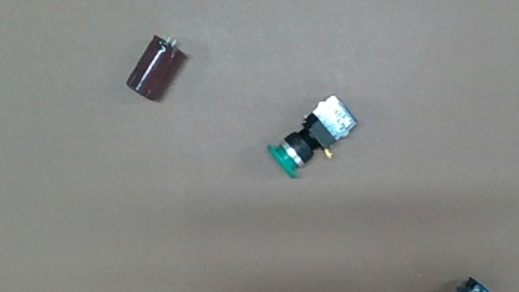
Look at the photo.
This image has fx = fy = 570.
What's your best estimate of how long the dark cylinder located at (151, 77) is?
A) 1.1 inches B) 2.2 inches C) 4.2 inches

B) 2.2 inches

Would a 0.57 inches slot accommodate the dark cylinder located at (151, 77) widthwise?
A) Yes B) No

B) No

